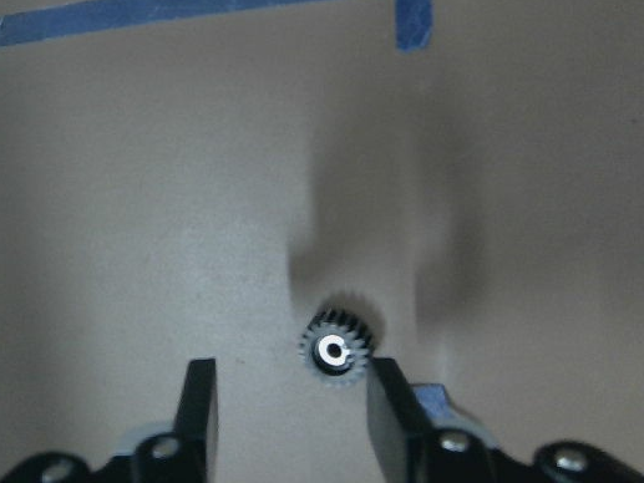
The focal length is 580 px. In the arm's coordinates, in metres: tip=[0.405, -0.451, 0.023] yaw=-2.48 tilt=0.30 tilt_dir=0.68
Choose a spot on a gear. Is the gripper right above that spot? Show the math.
Gear: at (335, 349)
Spot straight below the gripper: (309, 355)
Offset right in the image ~ 0.008 m
Offset up in the image ~ 0.002 m
Image right, in the arm's axes = (cos(yaw), sin(yaw)) = (cos(-2.48), sin(-2.48)) = (-0.789, -0.614)
Image up, in the arm's axes = (-sin(yaw), cos(yaw)) = (0.614, -0.789)
Move = offset right * image right + offset up * image up = 0.008 * (-0.789, -0.614) + 0.002 * (0.614, -0.789) = (-0.005, -0.006) m
Goal = tip + move = (0.405, -0.451) + (-0.005, -0.006) = (0.400, -0.457) m
Distance to move = sqrt((-0.005)**2 + (-0.006)**2) = 0.008 m
Lined up (within 0.02 m)? 0.008 < 0.02, so yes
